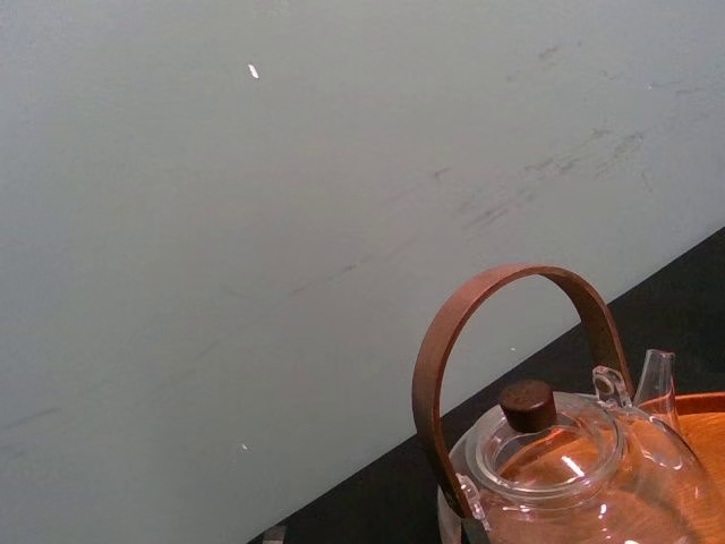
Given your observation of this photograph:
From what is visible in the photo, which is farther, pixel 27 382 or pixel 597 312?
pixel 27 382

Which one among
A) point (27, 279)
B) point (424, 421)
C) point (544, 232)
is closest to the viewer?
point (424, 421)

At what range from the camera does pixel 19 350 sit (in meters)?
0.365

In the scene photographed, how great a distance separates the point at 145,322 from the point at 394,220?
0.234 meters

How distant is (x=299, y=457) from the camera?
1.439 ft

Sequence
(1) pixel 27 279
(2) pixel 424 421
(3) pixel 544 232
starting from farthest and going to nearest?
(3) pixel 544 232, (1) pixel 27 279, (2) pixel 424 421

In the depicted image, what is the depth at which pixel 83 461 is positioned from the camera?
39.2 centimetres

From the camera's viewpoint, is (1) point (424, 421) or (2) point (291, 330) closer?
(1) point (424, 421)

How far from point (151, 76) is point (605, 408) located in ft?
1.251

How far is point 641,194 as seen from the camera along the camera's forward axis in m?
0.482

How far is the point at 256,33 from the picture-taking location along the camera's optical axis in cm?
35.7

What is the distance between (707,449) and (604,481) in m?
0.129

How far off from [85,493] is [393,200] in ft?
1.254

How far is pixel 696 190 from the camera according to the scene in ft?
1.665

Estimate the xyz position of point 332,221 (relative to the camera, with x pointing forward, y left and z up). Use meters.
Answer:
(0.401, 0.030, 0.045)

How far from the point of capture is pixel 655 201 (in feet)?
1.607

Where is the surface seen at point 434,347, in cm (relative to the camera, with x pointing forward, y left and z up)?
(19.4, -2.9, -3.2)

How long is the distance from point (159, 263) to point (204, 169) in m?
0.087

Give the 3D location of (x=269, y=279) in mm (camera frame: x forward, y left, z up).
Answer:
(396, 86, -6)

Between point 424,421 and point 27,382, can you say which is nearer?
point 424,421

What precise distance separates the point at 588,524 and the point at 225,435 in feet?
1.061

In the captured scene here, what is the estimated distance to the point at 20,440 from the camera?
0.378 m

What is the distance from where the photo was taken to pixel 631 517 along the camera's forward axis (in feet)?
0.608
